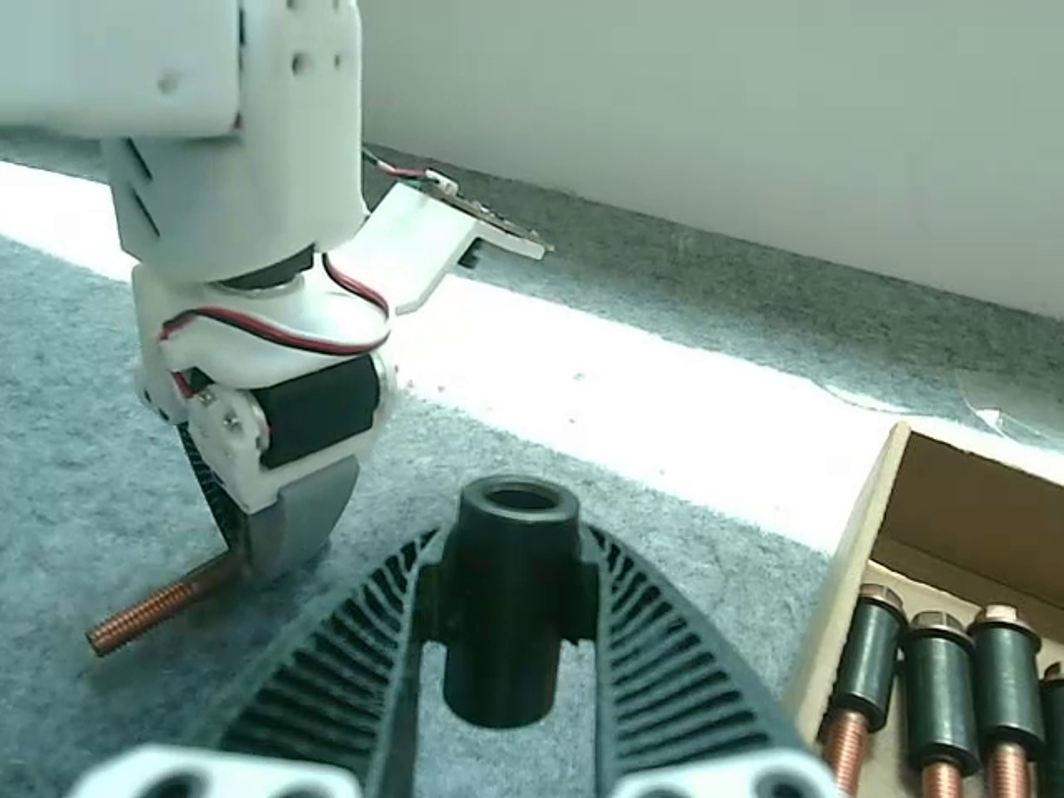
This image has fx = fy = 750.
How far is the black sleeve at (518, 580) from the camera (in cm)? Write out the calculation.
Actual size: about 4.0 cm
Edge pixels: (502, 728), (530, 477)
Apparent size = sqrt((530 - 502)^2 + (728 - 477)^2) = 253 px
Depth = focal length * actual size / apparent size = 750 * 4.0 / 253 = 11.9 cm
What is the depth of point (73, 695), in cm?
21.0
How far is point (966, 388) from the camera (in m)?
0.359
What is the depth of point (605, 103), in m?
0.450
